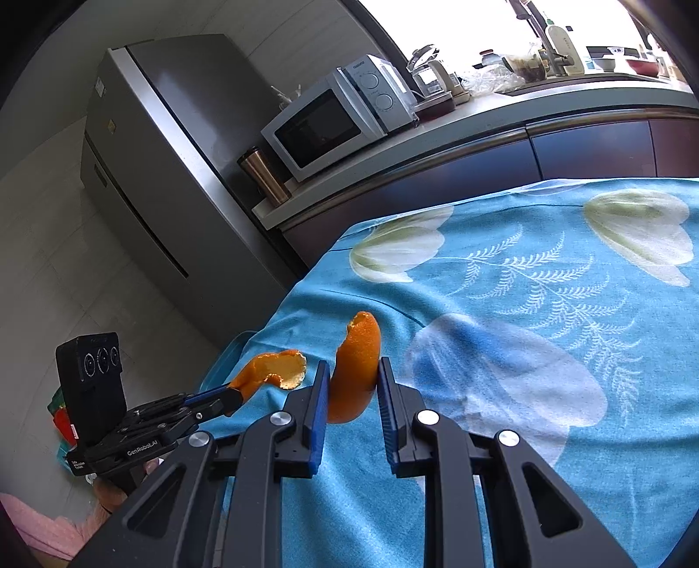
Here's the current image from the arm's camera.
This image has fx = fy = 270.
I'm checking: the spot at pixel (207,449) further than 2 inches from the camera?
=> Yes.
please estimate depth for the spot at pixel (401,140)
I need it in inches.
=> 20.3
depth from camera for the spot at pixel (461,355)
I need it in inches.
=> 6.9
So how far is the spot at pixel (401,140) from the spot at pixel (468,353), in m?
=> 0.528
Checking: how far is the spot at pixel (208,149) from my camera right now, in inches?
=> 25.5
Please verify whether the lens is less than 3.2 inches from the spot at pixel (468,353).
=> No.
